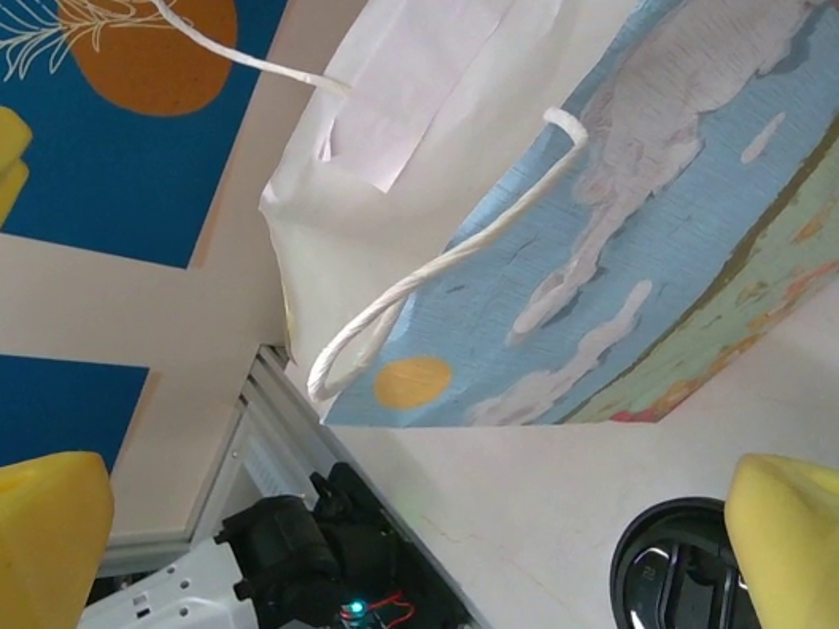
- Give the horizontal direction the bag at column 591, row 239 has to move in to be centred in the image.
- Left
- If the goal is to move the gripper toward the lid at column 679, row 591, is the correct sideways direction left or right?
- Right
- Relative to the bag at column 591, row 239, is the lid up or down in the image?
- Down
